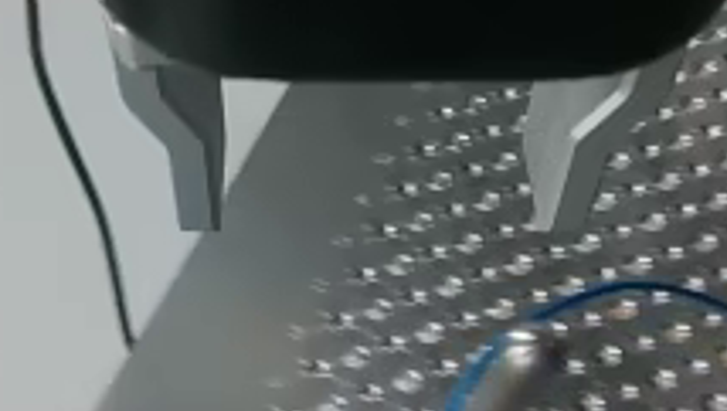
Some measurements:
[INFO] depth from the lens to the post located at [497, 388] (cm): 35.6
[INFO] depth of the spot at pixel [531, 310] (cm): 37.3
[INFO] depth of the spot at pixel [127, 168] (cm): 38.8
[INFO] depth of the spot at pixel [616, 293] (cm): 38.2
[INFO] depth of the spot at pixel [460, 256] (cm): 38.2
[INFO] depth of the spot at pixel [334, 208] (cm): 38.6
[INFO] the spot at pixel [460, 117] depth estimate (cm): 41.4
